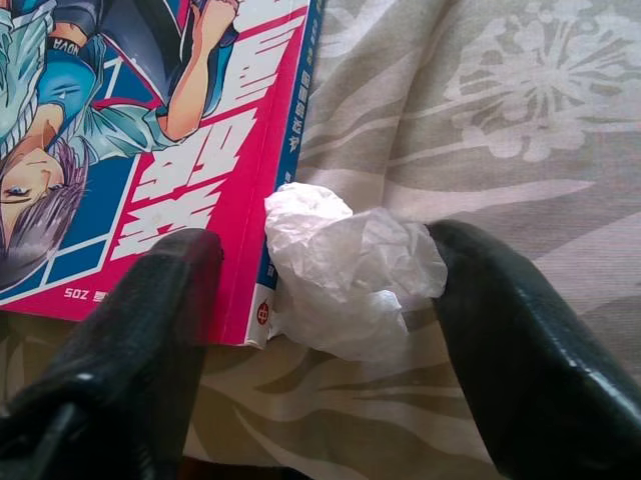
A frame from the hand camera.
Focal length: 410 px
For pixel (307,448) versus the crumpled white paper wad near (352,271), closer to the camera is the crumpled white paper wad near (352,271).
The camera sees pixel (548,70) at a depth of 11.9 centimeters.
The distance between the lens and pixel (610,41) is 11.8 centimeters.
Between pixel (577,209) and pixel (70,215), the lens is nearest to pixel (577,209).
Looking through the camera, pixel (315,321) is about 9.8 centimeters away.
